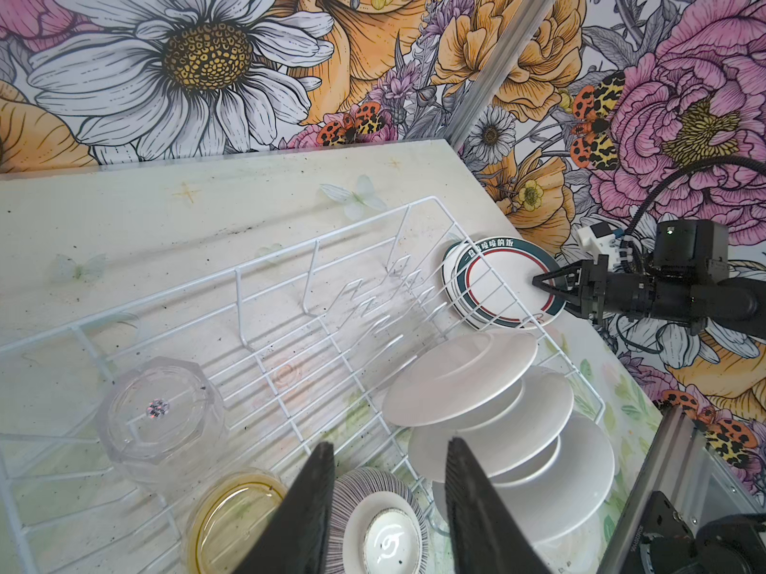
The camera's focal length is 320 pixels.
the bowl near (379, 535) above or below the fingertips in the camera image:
below
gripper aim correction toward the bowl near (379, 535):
1 cm left and 20 cm down
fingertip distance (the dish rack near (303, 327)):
33 cm
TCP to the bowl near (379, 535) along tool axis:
8 cm
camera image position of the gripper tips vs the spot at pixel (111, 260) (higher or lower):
lower
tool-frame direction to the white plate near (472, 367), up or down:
down
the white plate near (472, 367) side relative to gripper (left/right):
right
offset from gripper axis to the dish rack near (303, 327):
11 cm left and 15 cm down
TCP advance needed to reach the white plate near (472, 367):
18 cm
